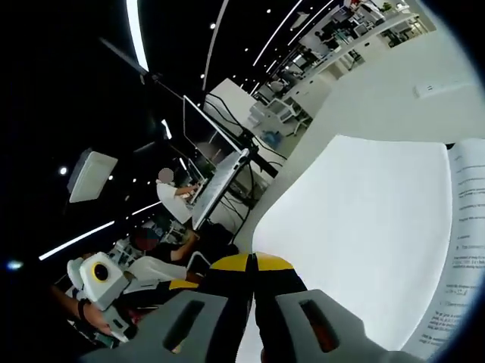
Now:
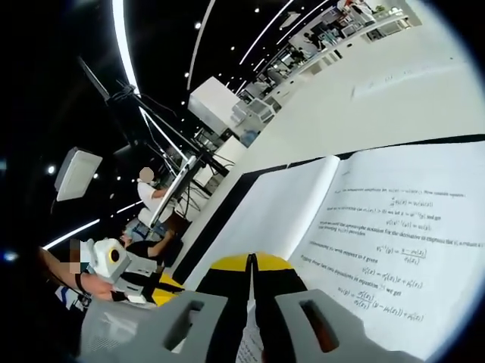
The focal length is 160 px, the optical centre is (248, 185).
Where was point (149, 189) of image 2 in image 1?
[170, 189]
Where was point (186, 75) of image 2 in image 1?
[201, 76]
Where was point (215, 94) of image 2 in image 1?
[232, 95]
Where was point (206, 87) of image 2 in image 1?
[222, 88]
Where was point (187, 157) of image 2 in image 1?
[241, 149]
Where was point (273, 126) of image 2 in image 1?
[325, 120]
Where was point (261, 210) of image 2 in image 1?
[386, 199]
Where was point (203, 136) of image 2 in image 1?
hidden
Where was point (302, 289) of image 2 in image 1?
on the gripper
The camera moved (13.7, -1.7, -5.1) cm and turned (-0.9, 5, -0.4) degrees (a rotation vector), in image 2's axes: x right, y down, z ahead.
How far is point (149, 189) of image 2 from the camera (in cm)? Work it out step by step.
Same point in image 1: (170, 189)
Lens distortion: too large to triangulate
Depth by eye: about 188.8 cm
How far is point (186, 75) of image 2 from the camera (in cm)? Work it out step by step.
Same point in image 1: (201, 76)
Lens distortion: too large to triangulate
Depth by eye: about 303.6 cm
